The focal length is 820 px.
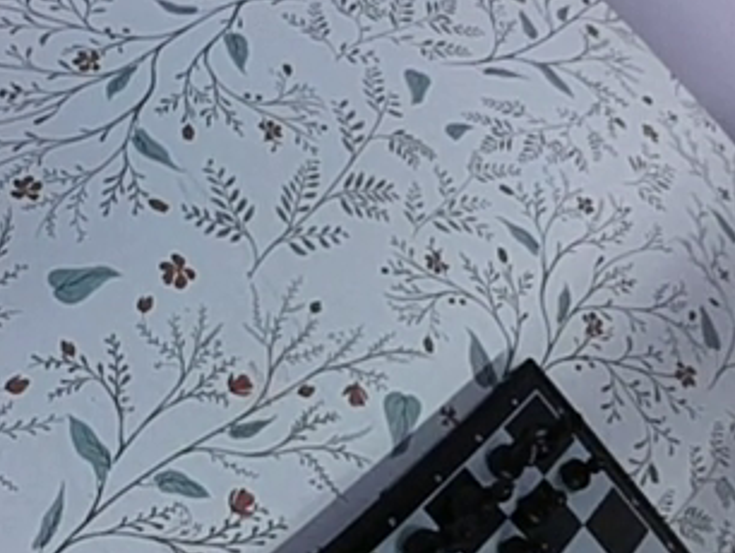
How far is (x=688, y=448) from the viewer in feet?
1.488

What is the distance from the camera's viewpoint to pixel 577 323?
1.517 feet

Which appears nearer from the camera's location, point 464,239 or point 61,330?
point 61,330

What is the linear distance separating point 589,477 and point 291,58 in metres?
0.286

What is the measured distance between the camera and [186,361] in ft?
1.143

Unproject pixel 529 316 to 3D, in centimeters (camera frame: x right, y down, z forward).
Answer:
(9.0, 2.2, 44.8)

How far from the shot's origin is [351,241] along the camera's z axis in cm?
42.0

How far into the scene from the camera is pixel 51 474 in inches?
11.80

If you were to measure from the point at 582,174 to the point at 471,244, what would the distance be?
0.405 ft

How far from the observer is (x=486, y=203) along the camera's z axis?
1.568 ft

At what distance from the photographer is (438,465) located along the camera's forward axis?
1.174 ft

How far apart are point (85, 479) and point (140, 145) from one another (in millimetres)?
171

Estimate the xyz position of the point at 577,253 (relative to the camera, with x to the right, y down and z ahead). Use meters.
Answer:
(0.129, -0.014, 0.492)

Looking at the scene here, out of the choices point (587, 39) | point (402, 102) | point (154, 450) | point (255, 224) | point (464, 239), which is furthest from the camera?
point (587, 39)

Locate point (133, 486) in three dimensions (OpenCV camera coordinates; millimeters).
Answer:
(-93, 84, 311)

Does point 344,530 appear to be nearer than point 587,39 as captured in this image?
Yes

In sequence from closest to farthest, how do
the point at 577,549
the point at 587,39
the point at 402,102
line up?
the point at 577,549 → the point at 402,102 → the point at 587,39

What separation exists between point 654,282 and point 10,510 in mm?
403

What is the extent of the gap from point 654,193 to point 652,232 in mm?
39

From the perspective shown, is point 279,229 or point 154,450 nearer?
point 154,450

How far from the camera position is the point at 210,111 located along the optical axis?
0.424 metres

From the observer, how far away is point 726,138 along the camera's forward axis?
65.3 cm

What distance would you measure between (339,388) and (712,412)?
0.825 ft
